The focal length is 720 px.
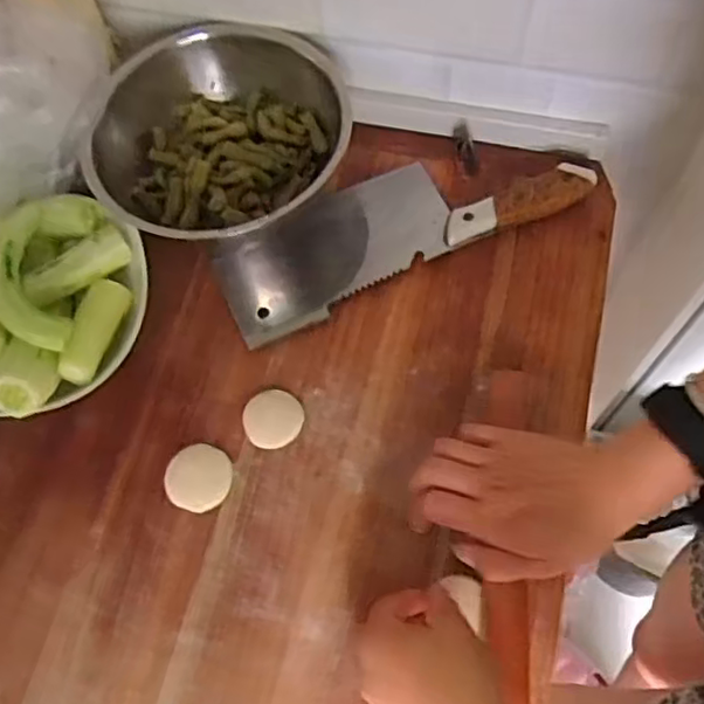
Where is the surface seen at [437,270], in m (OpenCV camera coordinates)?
(0.068, -0.064, 0.573)

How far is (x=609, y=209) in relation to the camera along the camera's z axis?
599 mm

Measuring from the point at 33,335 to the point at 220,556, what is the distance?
19.2cm

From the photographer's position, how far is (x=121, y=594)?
482 millimetres

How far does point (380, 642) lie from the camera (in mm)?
386

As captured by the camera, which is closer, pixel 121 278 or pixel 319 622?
pixel 319 622

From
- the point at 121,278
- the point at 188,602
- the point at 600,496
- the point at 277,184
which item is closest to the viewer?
the point at 600,496

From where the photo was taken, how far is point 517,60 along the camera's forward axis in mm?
565

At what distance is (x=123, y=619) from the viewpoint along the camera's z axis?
0.47 m

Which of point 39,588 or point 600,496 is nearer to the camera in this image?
point 600,496

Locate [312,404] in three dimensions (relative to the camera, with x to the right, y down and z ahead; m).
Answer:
(-0.029, 0.039, 0.532)

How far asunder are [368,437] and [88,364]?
200mm

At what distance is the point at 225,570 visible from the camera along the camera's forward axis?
485 millimetres

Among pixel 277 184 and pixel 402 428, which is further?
pixel 277 184

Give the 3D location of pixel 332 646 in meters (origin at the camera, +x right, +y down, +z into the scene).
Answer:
(-0.012, 0.189, 0.461)

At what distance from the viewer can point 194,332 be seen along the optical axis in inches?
21.70

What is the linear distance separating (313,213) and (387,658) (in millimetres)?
350

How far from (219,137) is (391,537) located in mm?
344

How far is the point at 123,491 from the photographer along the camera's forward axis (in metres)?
0.51

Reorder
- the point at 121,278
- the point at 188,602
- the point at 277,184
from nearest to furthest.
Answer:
1. the point at 188,602
2. the point at 121,278
3. the point at 277,184

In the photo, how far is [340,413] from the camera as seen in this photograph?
528 mm

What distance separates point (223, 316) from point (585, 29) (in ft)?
1.11

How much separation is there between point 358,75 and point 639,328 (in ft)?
1.94
